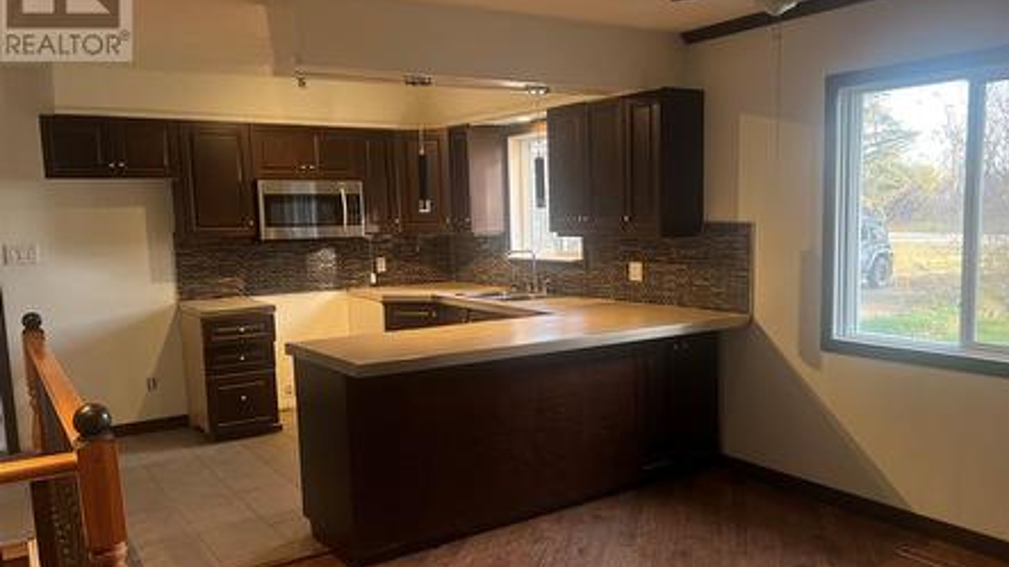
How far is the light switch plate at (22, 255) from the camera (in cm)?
534.4
